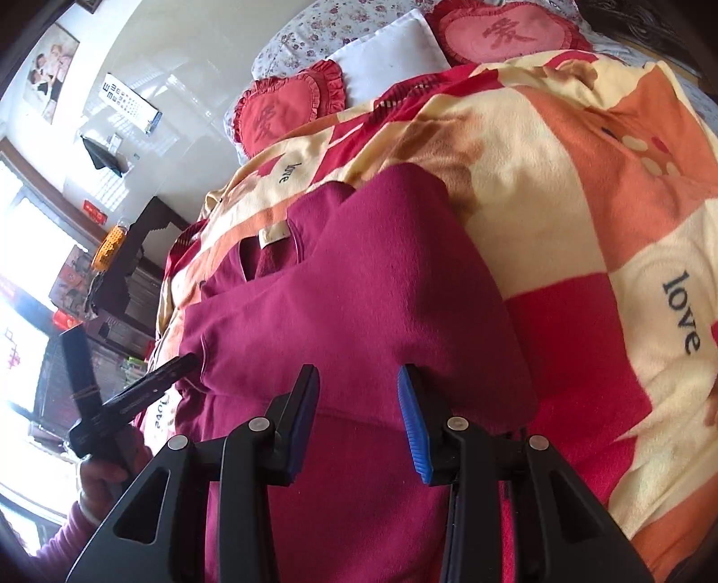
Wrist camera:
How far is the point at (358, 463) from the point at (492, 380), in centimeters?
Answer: 10.0
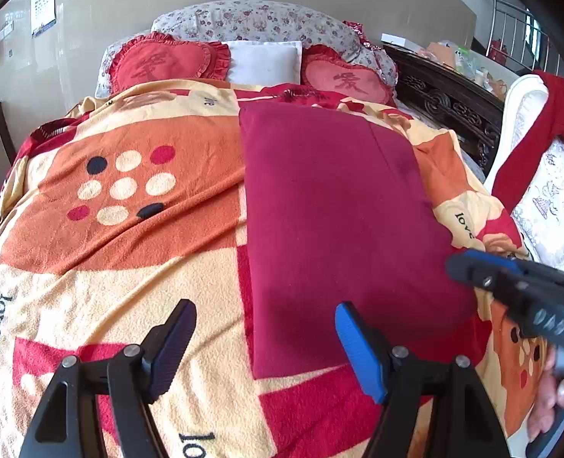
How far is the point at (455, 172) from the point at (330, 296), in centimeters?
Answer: 55.0
